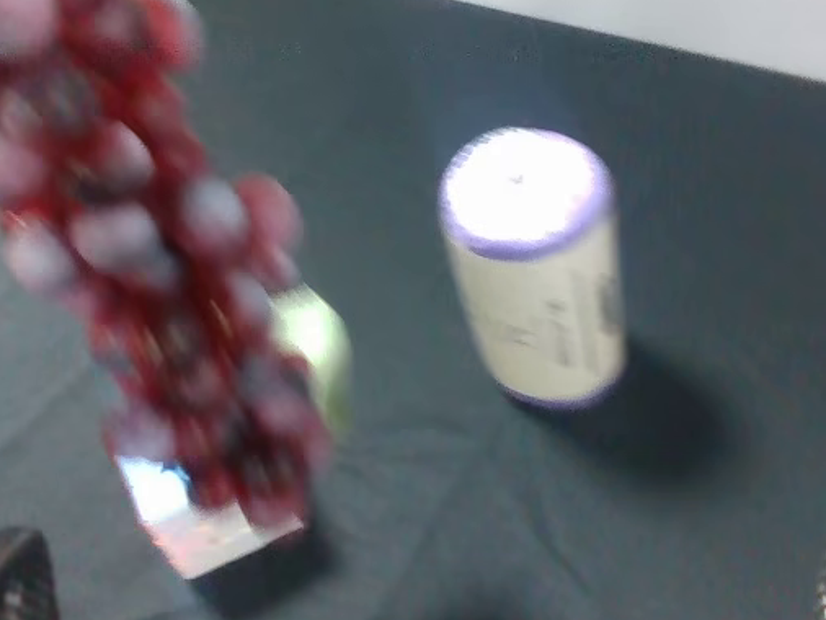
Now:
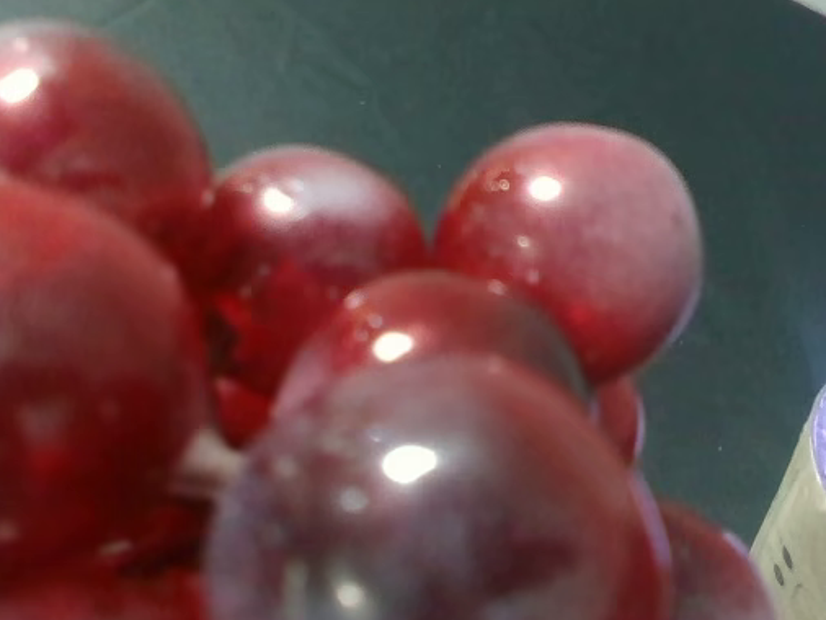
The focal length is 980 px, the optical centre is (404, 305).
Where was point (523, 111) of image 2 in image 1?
[317, 117]
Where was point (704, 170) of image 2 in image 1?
[444, 125]
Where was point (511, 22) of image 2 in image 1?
[302, 61]
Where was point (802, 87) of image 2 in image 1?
[506, 57]
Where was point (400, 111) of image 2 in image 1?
[232, 137]
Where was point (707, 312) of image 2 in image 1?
hidden
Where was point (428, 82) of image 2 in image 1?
[249, 114]
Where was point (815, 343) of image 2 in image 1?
hidden
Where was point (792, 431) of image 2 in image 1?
hidden
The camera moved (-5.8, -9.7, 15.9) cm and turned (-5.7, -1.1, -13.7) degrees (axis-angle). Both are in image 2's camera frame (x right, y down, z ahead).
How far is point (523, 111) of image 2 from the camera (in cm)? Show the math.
In image 1: (317, 117)
Lens distortion: small
Without the rotation = (317, 117) rotated by (5.7, 1.1, 13.7) degrees = (394, 1)
Parallax in x = 394 - 523 = -129 px
Pixels from centre = 394 - 404 = -10 px
Depth = (focal length * move right - pixels from centre * move ahead) / parallax = (980 * (-5.8) - (-10) * 15.9) / (-129) = (-5684 - (-159)) / (-129) = -5525 / (-129) = 42.8 cm
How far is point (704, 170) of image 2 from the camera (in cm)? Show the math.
In image 1: (444, 125)
Lens distortion: small
Without the rotation = (444, 125) rotated by (5.7, 1.1, 13.7) degrees = (518, 40)
Parallax in x = 518 - 704 = -186 px
Pixels from centre = 518 - 404 = 114 px
Depth = (focal length * move right - pixels from centre * move ahead) / parallax = (980 * (-5.8) - 114 * 15.9) / (-186) = (-5684 - 1812.6) / (-186) = -7496.6 / (-186) = 40.3 cm
